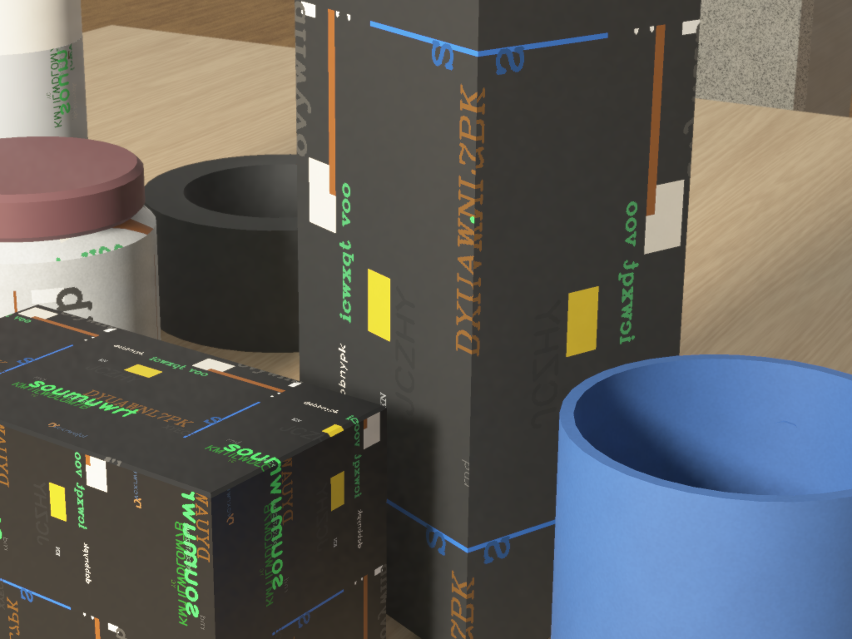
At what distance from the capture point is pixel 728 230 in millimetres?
854

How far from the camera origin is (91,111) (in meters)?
1.052

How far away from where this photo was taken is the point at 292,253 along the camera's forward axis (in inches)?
27.07

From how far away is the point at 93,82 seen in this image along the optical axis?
112.0 centimetres

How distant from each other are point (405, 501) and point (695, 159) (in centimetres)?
51.6

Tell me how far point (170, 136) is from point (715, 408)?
1.995ft

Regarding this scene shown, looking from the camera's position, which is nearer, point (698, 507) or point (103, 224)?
point (698, 507)

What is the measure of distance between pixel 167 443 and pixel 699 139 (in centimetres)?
62.9

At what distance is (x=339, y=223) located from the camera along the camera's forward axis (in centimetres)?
49.3

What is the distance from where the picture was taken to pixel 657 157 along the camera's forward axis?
0.474 m

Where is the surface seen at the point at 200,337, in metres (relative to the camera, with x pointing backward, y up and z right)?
(-0.706, -0.007, -0.085)

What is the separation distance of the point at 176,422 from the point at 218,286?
0.258 m

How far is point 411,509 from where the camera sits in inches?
19.34

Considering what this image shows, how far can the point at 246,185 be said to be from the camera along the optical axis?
770mm

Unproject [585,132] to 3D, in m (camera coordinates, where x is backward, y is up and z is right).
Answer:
(-0.457, 0.046, 0.039)

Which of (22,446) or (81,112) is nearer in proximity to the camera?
(22,446)

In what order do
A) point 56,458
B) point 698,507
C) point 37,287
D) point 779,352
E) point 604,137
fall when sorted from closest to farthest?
1. point 698,507
2. point 56,458
3. point 604,137
4. point 37,287
5. point 779,352

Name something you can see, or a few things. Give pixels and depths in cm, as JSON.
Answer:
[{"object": "mug", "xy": [698, 538], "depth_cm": 37.1}]
